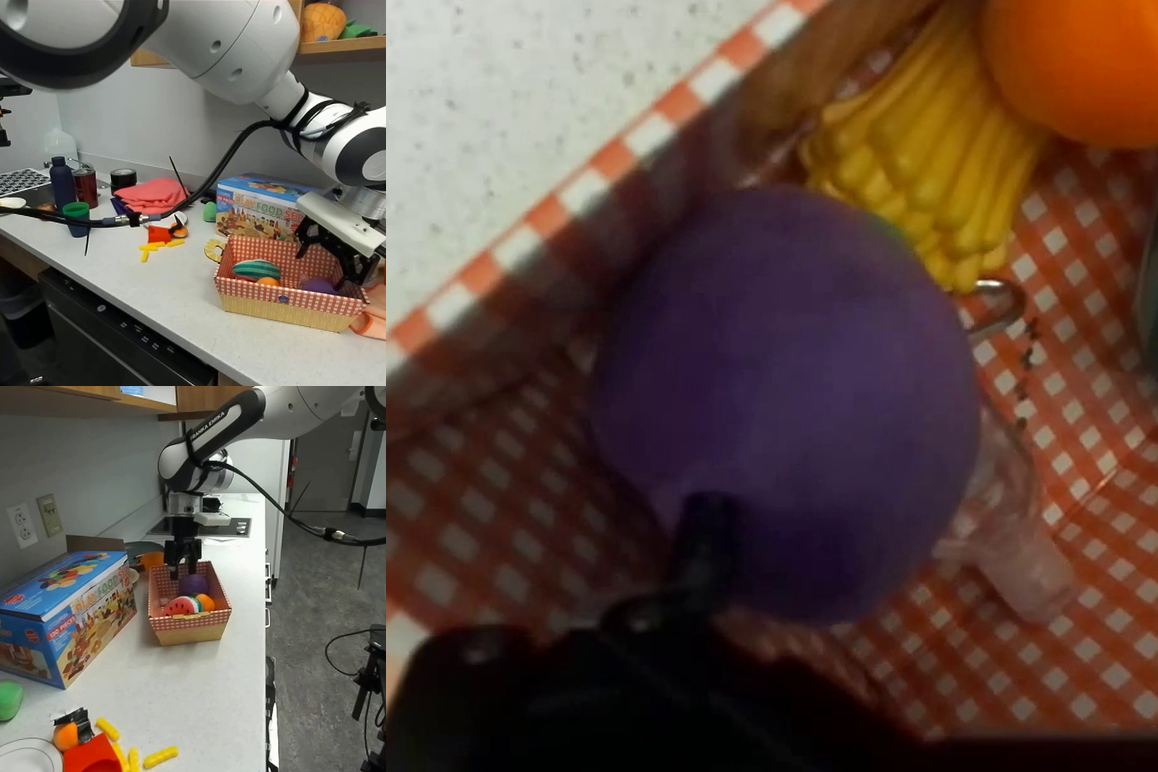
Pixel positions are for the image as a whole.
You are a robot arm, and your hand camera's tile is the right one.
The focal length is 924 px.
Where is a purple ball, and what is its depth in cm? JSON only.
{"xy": [792, 365], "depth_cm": 14.9}
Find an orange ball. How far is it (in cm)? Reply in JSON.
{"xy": [1139, 41], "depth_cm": 16.6}
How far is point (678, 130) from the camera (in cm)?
10.9
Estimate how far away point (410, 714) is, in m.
0.097
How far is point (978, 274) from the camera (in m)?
0.226
